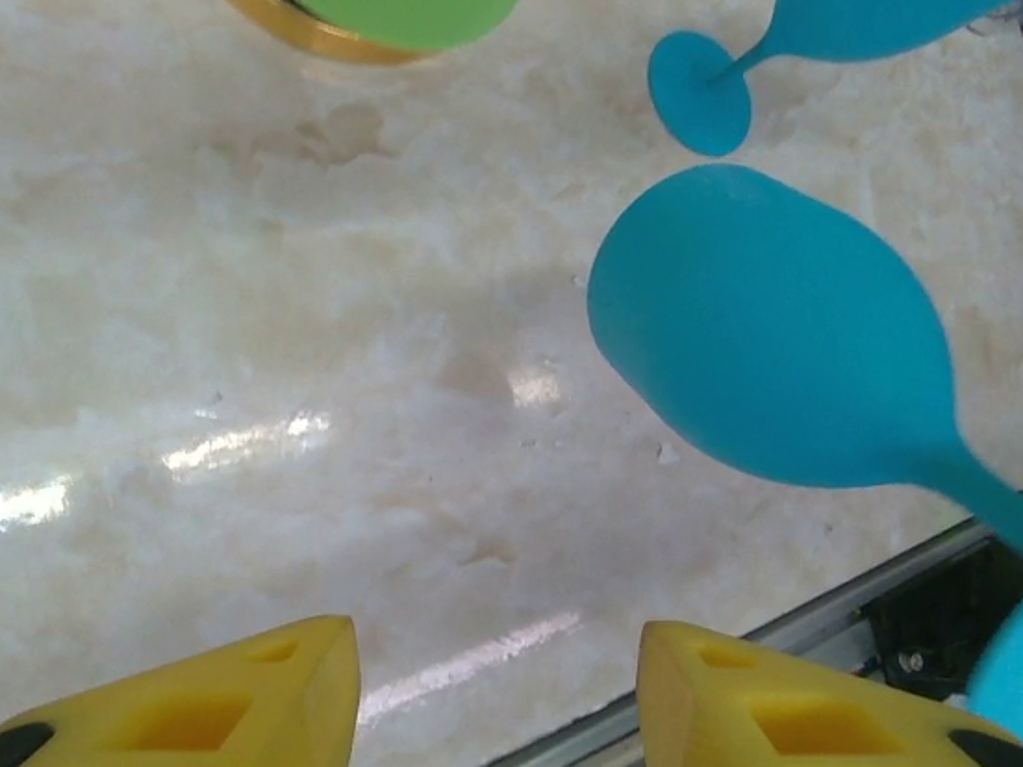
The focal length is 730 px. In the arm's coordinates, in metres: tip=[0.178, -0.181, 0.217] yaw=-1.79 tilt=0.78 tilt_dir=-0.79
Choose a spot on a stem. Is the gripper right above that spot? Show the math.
Stem: pixel (957, 475)
Spot straight below the gripper: (238, 561)
Gap right in the image ≈ 0.102 m
Gap up in the image ≈ 0.027 m
Image right, in the arm's axes = (cos(yaw), sin(yaw)) = (cos(-1.79), sin(-1.79)) = (-0.217, -0.976)
Image up, in the arm's axes = (-sin(yaw), cos(yaw)) = (0.976, -0.217)
Move = gap right × image right + gap up × image up = 0.102 × (-0.217, -0.976) + 0.027 × (0.976, -0.217) = (0.004, -0.105) m
New position = tip + move = (0.178, -0.181) + (0.004, -0.105) = (0.182, -0.286) m
Distance to move = √(0.004² + (-0.105)²) = 0.105 m
Lined up (within 0.02 m)? 0.105 ≥ 0.02, so no
